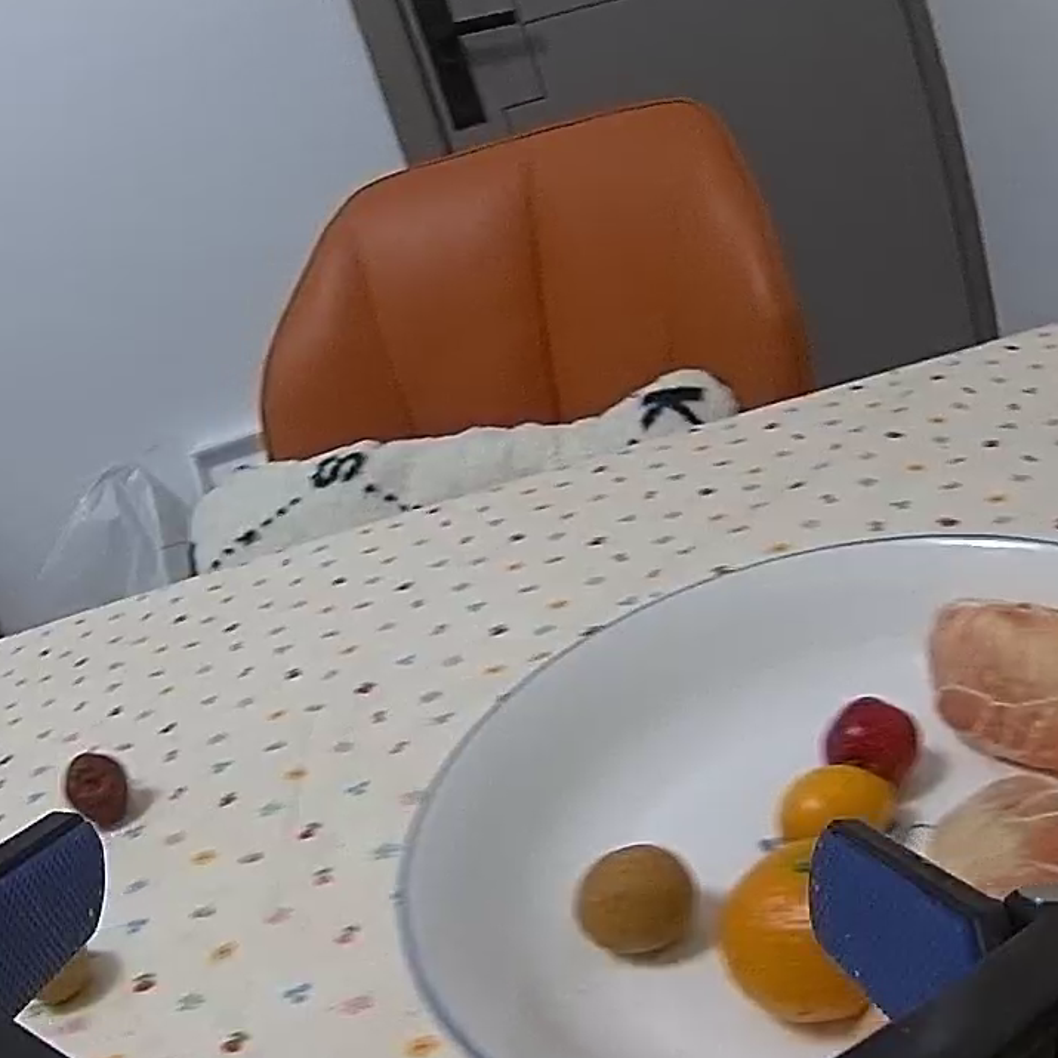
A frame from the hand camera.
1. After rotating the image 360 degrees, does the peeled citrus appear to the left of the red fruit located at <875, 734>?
no
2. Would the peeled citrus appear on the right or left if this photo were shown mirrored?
left
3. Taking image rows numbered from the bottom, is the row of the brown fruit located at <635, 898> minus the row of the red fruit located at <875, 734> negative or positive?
negative
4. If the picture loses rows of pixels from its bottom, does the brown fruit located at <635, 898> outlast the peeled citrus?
no
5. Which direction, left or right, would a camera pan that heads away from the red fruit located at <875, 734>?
left
